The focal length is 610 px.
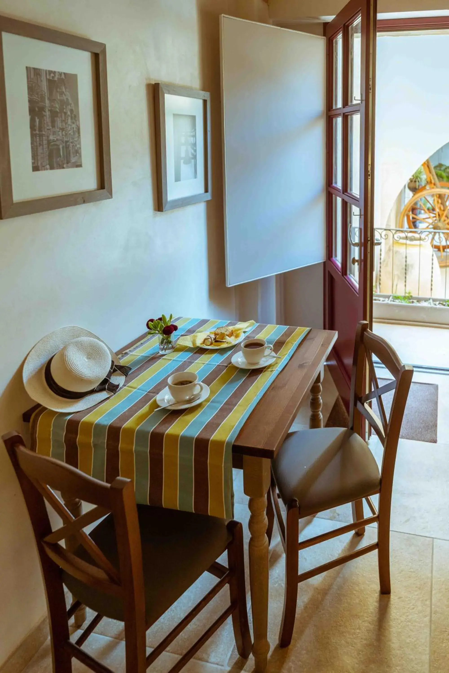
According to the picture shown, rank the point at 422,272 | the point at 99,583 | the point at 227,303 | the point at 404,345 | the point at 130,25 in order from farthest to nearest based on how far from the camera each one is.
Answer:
the point at 422,272 → the point at 404,345 → the point at 227,303 → the point at 130,25 → the point at 99,583

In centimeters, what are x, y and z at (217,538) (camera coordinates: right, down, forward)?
(-2, 51, 156)

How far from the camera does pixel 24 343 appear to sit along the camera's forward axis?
5.50 ft

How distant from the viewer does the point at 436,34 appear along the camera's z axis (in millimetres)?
3893

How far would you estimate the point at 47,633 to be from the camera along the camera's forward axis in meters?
1.81

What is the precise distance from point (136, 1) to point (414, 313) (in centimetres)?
338

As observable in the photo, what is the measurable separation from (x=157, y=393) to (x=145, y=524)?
0.37 meters

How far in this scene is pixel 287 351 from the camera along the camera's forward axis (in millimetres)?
2074

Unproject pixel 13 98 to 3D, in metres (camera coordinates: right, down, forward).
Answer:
(-0.53, -0.60, 1.54)

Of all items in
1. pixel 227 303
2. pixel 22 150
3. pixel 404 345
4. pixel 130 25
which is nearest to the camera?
pixel 22 150

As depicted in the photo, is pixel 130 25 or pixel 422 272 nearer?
pixel 130 25

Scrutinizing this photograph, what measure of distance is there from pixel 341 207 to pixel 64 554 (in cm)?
245

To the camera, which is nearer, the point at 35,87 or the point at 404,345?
the point at 35,87

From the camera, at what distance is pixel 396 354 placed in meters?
1.75

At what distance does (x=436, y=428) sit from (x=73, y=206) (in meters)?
2.14

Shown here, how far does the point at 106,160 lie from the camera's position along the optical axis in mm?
1962

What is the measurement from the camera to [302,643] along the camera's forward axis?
1.80m

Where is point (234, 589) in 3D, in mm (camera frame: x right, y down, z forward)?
(26, 682, 1652)

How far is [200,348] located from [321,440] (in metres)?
0.52

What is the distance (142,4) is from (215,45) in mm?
762

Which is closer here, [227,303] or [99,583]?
[99,583]

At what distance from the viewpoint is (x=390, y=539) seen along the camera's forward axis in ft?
7.38

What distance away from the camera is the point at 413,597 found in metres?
1.95
